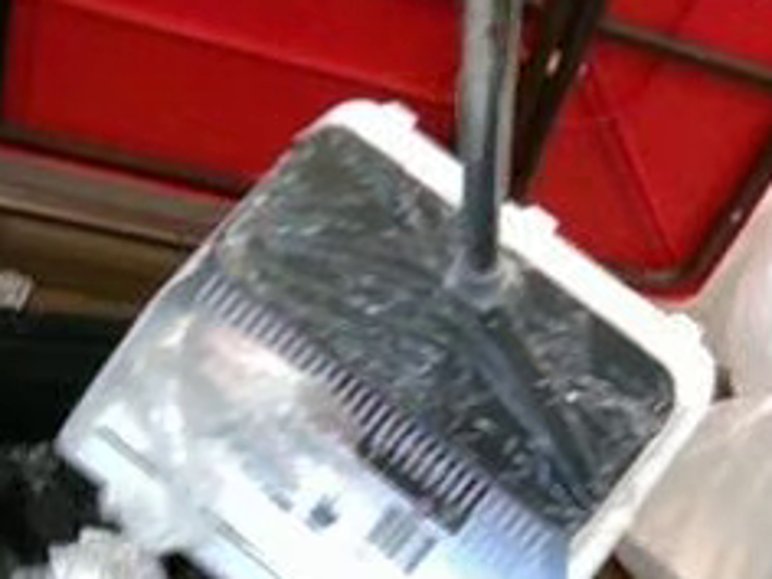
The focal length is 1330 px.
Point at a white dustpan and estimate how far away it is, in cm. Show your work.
Pixel: (387, 410)
Edge pixels: (188, 265), (598, 568)
Size in pixels = sqrt((598 - 188)**2 + (568 - 265)**2) = 510 px
Real size ~ 25.2 cm
Distance from the camera = focal length * real size / size in pixels = 1330 * 25.2 / 510 = 65.7 cm
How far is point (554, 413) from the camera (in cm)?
64.6
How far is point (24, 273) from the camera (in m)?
1.097
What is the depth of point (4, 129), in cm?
95.3
